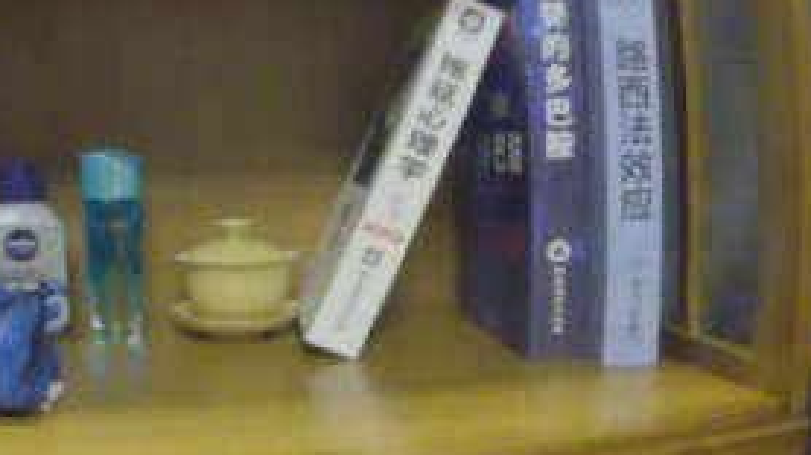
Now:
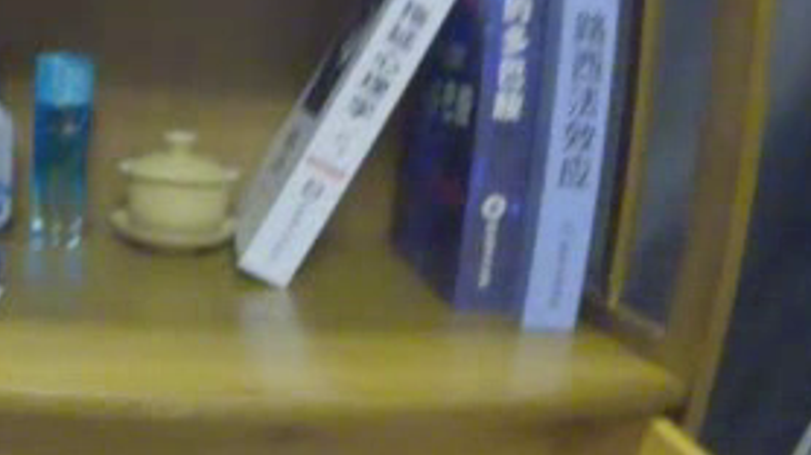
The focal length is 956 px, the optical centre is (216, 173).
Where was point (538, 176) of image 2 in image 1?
[599, 212]
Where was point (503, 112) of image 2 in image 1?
[555, 152]
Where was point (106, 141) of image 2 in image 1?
[159, 234]
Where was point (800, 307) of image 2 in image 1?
out of view
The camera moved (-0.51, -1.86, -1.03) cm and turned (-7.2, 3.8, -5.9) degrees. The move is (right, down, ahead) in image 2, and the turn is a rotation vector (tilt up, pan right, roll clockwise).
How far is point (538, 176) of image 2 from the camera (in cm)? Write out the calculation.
In image 1: (599, 212)
Lens distortion: too large to triangulate
Depth ≈ 51.8 cm
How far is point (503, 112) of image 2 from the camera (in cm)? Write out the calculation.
In image 1: (555, 152)
Lens distortion: too large to triangulate
Depth ≈ 53.2 cm
